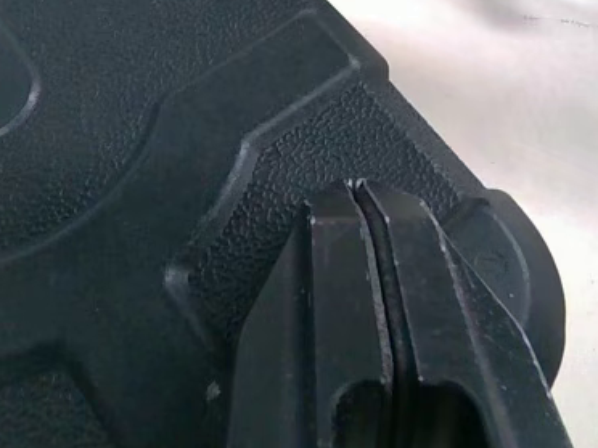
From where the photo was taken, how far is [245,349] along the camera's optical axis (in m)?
0.069

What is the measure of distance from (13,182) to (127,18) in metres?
0.039

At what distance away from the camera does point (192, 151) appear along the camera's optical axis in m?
0.100

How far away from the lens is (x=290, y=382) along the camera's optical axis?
62 mm

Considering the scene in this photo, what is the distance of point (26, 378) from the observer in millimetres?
84

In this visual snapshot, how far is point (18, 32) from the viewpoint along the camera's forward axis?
0.110 metres

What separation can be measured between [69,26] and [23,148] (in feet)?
0.094

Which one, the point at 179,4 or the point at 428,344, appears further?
the point at 179,4

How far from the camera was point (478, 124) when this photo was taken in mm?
173

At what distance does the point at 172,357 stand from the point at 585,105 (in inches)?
5.67

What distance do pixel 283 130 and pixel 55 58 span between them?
0.041m

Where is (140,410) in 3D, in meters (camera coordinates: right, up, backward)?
(-0.021, -0.024, -0.085)

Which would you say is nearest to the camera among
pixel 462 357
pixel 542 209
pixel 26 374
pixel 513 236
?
pixel 462 357

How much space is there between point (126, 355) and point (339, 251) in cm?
3.3

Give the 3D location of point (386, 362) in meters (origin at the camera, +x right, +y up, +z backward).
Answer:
(0.009, -0.014, -0.063)

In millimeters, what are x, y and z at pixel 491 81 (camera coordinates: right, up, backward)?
(56, 42, -180)

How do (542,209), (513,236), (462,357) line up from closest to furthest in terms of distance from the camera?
1. (462,357)
2. (513,236)
3. (542,209)

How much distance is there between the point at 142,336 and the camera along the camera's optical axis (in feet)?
0.290

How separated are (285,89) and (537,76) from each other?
0.100 metres

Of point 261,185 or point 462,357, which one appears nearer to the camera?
point 462,357

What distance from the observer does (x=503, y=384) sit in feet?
0.205

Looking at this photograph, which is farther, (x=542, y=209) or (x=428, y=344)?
(x=542, y=209)

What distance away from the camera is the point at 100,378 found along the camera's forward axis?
85 millimetres
